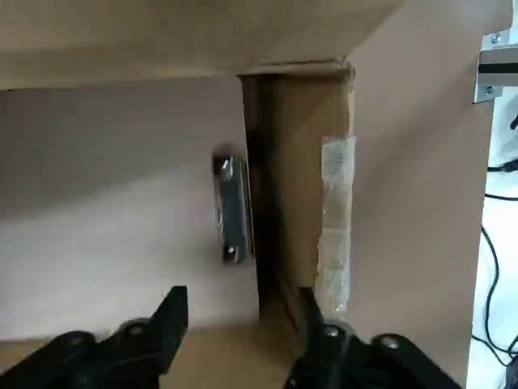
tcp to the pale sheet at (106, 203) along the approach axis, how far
3.8 in
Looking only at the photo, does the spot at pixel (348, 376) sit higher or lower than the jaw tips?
lower
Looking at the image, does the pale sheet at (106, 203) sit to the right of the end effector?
no
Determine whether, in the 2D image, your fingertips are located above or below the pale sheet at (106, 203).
below
